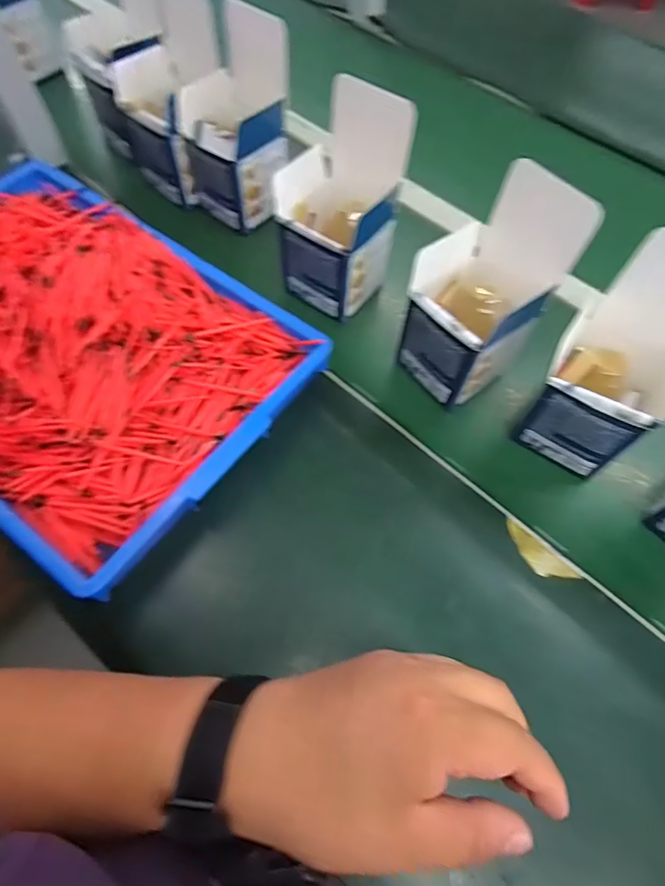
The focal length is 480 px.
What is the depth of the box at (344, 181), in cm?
45.1
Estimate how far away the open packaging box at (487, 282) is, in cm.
40.5
